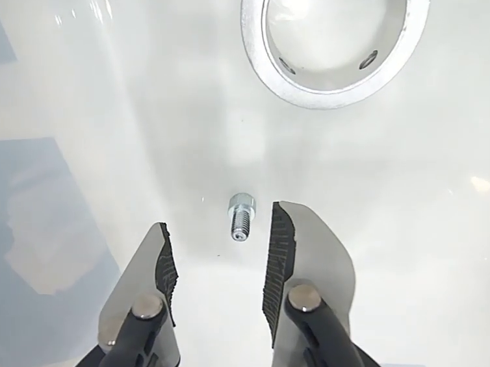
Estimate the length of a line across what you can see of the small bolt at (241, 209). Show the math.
Physical span ≈ 2.2 cm
Edge pixels: (236, 241), (244, 192)
Apparent span = √((244 - 236)² + (241 - 192)²) = 50 px
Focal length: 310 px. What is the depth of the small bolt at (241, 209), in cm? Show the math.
Distance = focal length × physical span / apparent span = 310 × 2.2 / 50 = 13.6 cm
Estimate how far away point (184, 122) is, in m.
0.117
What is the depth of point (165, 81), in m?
0.107
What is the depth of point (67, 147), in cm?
12.5
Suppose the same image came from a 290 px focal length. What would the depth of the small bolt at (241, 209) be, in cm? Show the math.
Distance = focal length × physical span / apparent span = 290 × 2.2 / 50 = 12.8 cm
